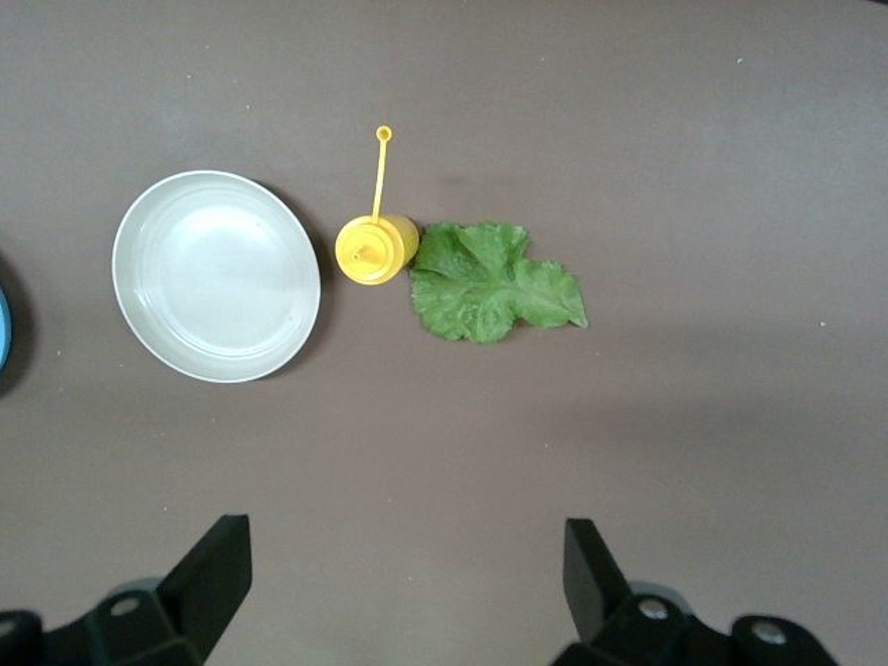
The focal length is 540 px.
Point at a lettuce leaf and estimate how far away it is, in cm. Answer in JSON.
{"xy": [476, 283], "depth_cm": 49.8}
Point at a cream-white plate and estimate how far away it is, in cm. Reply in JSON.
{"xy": [214, 264], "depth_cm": 51.2}
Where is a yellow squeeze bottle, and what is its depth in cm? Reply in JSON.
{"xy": [378, 243], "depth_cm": 35.4}
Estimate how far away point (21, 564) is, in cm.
61.1
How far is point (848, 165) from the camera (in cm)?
46.6
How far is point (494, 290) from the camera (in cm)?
49.5
